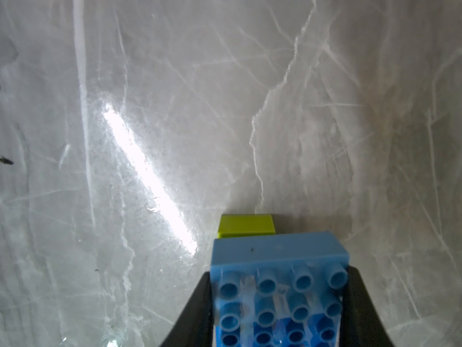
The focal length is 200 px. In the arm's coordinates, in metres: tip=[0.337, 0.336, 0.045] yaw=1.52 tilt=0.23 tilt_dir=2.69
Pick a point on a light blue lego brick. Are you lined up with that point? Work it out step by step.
Light blue lego brick: at (279, 277)
Where the gripper would land: (257, 283)
Offset right in the picture ≈ 0.008 m
Offset up in the picture ≈ 0.010 m
Picture right, in the arm's axes = (cos(yaw), sin(yaw)) = (cos(1.52), sin(1.52)) = (0.051, 0.999)
Picture up, in the arm's axes = (-sin(yaw), cos(yaw)) = (-0.999, 0.051)
Move = offset right · picture right + offset up · picture up = 0.008 · (0.051, 0.999) + 0.010 · (-0.999, 0.051) = (-0.010, 0.009) m
New position = tip + move = (0.337, 0.336) + (-0.010, 0.009) = (0.327, 0.345) m
Distance to move = √((-0.010)² + 0.009²) = 0.013 m
Lined up (within 0.02 m)? 0.013 < 0.02, so yes
